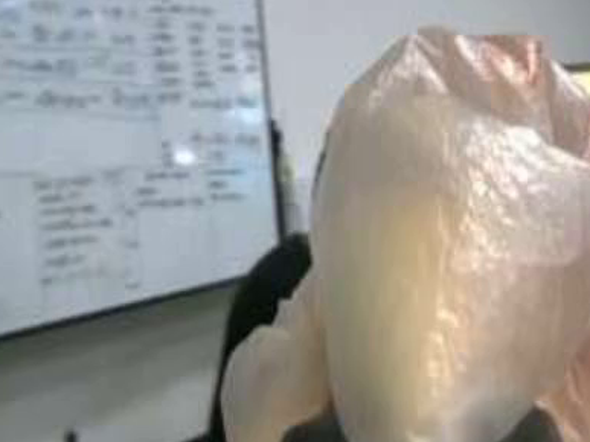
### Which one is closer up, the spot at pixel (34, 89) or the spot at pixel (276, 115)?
The closer one is the spot at pixel (34, 89).

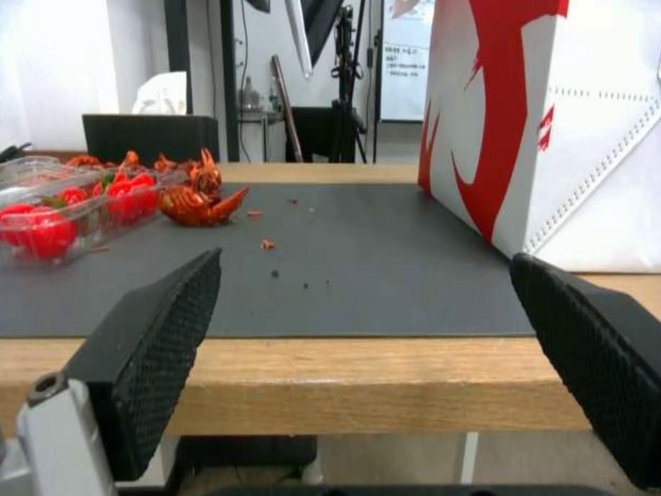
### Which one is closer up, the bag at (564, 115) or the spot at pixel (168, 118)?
The closer one is the bag at (564, 115).

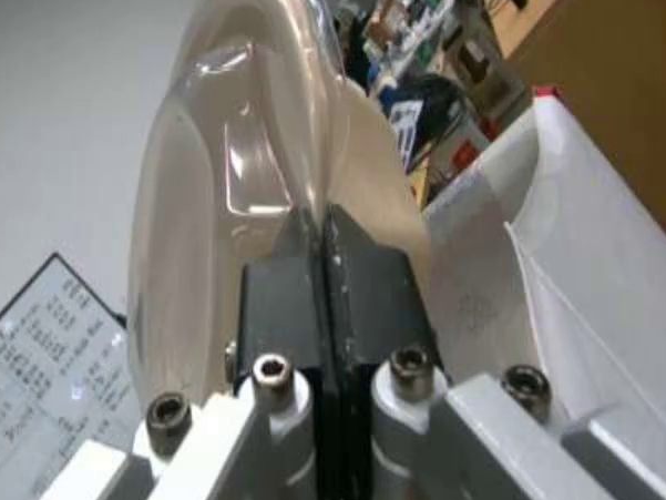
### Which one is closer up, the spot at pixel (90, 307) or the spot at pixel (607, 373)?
The closer one is the spot at pixel (607, 373).

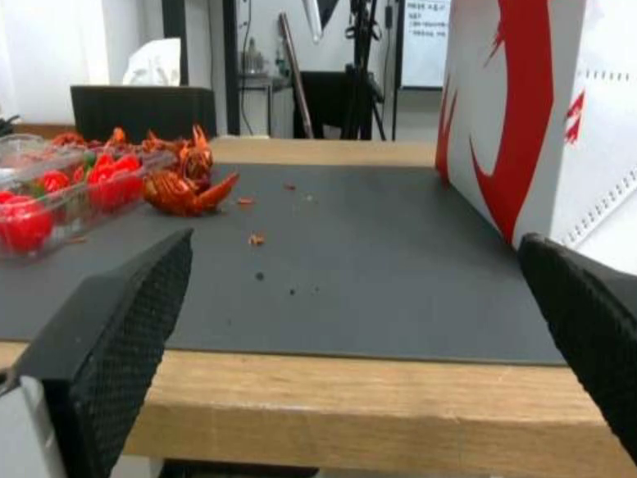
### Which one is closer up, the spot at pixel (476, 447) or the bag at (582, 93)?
The closer one is the spot at pixel (476, 447).

